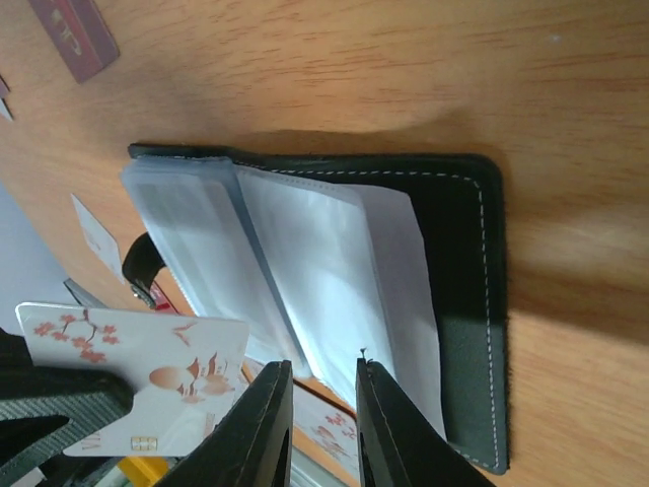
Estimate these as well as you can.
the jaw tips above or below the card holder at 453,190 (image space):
below
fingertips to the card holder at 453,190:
5.3 centimeters
